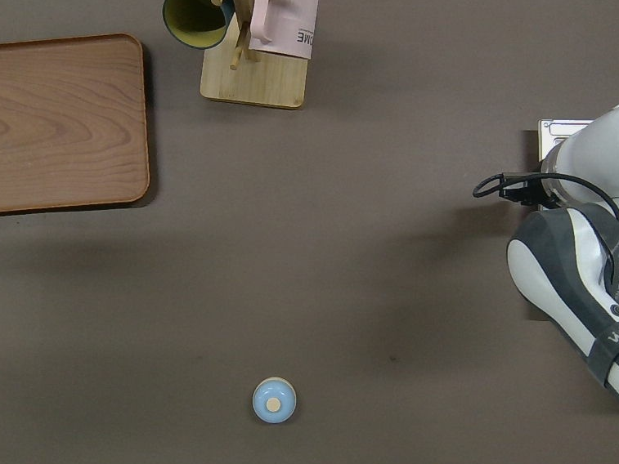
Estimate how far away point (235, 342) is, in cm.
83.8
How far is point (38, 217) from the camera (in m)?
0.847
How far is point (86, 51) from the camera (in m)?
0.872
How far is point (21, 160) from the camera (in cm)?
85.3
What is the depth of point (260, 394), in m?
0.802
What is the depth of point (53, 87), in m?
0.867
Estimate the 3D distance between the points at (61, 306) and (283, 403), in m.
0.361
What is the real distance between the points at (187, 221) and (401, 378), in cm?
39.9
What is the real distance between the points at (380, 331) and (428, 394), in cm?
11.8
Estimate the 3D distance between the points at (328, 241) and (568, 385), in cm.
41.8
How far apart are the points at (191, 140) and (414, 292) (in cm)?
41.3
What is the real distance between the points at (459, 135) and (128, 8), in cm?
55.5
